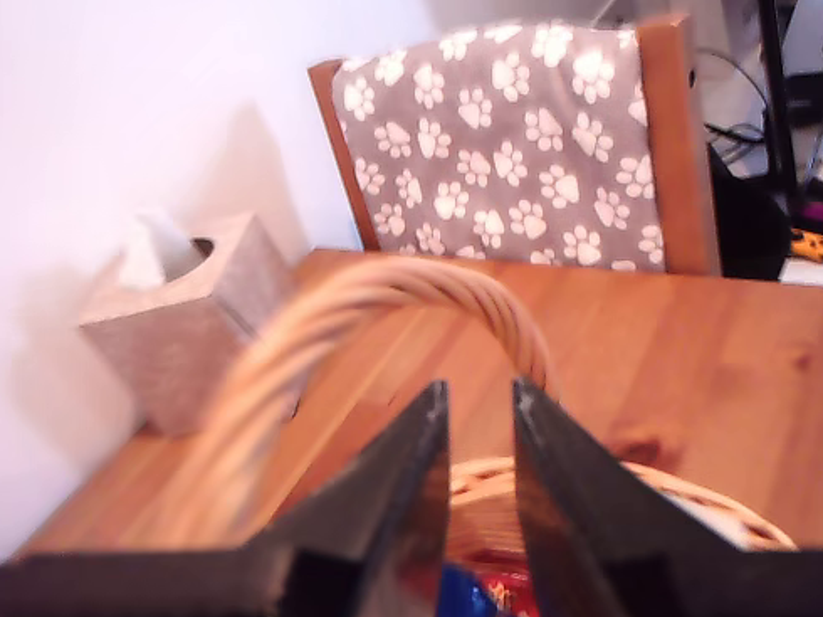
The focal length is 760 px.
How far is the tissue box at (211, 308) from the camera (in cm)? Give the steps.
Real size ≈ 13.9 cm
Opposite edges: (120, 375), (282, 257)
Size in pixels = √((282 − 120)² + (375 − 257)²) = 200 px
Depth = focal length × real size ÷ size in pixels = 760 × 13.9 ÷ 200 = 52.8 cm
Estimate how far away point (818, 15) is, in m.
1.41
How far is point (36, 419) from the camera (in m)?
0.55
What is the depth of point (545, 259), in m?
0.59
